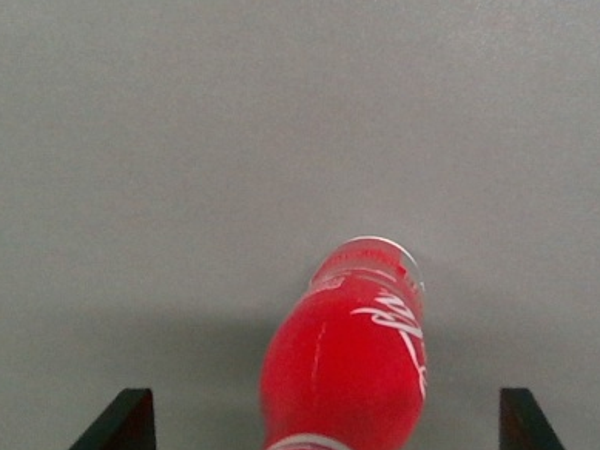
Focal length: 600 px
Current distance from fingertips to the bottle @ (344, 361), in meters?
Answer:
0.016 meters away.
